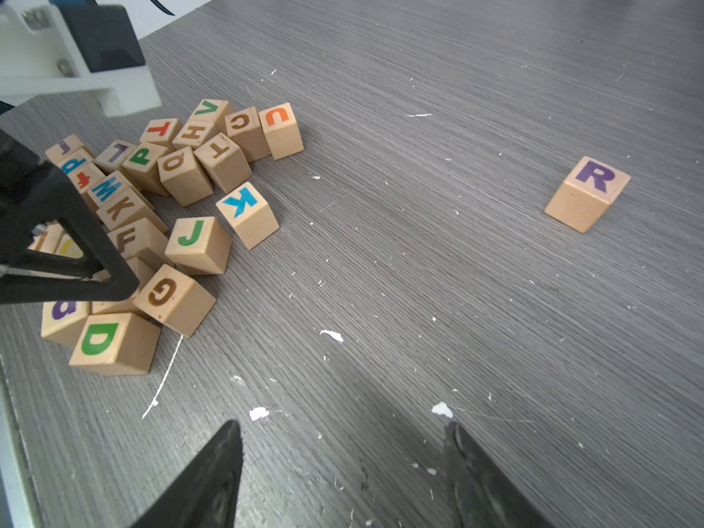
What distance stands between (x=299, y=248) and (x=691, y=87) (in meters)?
0.359

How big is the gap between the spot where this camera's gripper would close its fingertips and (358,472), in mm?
76

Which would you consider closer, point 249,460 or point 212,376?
point 249,460

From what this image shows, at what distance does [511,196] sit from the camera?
0.223 metres

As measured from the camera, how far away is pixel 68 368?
0.204 metres

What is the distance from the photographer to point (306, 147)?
0.279m

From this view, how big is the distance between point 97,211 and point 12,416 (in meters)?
0.138

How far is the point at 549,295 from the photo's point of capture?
184mm

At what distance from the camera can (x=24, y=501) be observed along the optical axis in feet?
0.553

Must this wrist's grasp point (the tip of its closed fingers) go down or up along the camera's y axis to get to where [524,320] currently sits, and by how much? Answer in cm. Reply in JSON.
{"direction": "up", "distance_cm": 1.9}

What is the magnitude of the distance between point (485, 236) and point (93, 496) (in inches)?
11.03

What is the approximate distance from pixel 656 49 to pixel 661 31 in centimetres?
3.3

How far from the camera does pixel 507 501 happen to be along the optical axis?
0.205ft

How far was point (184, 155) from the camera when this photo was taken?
0.243 meters

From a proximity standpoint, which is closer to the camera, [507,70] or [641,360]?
[641,360]

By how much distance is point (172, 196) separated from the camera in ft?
0.890

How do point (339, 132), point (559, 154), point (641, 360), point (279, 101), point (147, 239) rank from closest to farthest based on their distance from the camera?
point (641, 360)
point (147, 239)
point (559, 154)
point (339, 132)
point (279, 101)

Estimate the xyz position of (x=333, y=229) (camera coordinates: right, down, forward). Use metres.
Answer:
(-0.014, -0.024, 0.229)

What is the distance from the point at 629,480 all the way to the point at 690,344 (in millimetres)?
81

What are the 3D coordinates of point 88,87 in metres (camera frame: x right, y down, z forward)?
(-0.124, -0.077, 0.140)

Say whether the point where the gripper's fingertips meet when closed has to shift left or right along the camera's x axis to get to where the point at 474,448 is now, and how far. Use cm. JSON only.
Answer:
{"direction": "right", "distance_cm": 3.2}

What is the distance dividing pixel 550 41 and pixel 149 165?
0.410 meters

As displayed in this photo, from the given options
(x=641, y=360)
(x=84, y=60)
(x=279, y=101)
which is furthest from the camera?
(x=279, y=101)

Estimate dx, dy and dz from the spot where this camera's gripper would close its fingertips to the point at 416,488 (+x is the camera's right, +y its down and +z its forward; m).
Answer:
(0.031, 0.053, 0.051)

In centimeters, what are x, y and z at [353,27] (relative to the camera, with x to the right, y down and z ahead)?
(0.3, -28.5, 38.3)

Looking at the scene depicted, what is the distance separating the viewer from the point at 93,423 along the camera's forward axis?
184 millimetres

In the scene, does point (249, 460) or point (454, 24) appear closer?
point (249, 460)
